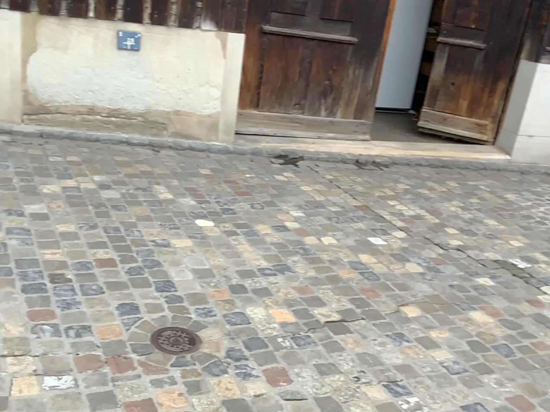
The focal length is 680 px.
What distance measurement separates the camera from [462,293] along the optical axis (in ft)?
10.7

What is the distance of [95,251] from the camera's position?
309cm

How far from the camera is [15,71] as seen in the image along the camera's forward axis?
442 cm

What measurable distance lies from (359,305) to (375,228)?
103cm

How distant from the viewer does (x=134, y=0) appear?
451 centimetres

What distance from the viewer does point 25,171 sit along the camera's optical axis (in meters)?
3.85

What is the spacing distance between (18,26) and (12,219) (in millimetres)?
1663

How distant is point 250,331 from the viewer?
2646 millimetres

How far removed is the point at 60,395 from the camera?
2104 mm

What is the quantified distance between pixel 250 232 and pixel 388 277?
2.52ft

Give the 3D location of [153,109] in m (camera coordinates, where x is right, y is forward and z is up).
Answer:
(-0.85, 4.81, 0.67)

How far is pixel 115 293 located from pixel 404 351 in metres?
1.19

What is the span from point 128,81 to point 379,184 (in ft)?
6.15

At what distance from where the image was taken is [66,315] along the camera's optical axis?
2.54m

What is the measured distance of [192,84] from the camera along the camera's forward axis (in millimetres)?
4829

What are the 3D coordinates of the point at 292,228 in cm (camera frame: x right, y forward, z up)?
(9, 374, -13)

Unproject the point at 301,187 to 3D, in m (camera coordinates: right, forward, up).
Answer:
(0.17, 4.45, 0.12)
